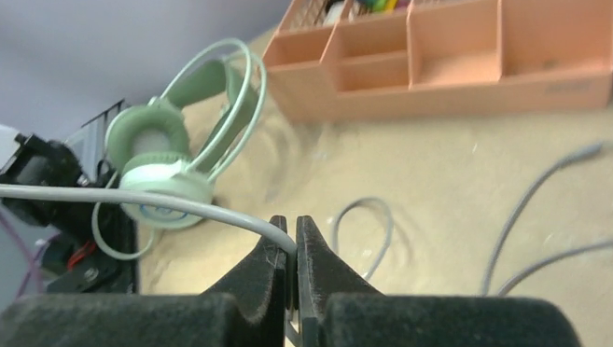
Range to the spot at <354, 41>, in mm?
I'd say 446 millimetres.
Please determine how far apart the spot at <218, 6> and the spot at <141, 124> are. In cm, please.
Roughly 30.9 centimetres.
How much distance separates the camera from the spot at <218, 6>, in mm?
Approximately 692 millimetres.
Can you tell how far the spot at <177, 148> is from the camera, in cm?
I'd estimate 51.9 centimetres.
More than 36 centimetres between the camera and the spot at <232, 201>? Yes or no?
Yes
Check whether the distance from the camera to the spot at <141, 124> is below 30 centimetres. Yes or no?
No
